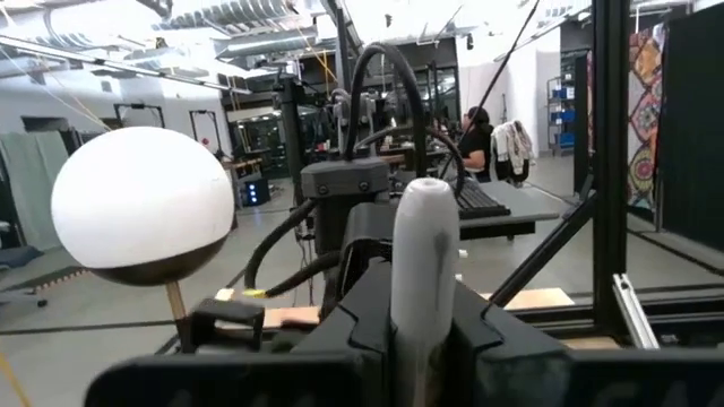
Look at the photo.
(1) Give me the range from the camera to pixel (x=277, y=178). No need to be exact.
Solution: 19 ft
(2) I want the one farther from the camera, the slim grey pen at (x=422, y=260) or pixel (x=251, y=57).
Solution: Pixel (x=251, y=57)
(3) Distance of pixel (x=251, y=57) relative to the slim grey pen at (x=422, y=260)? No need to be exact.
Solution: 19 ft
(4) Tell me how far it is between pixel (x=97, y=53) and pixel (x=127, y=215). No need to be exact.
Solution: 19 ft
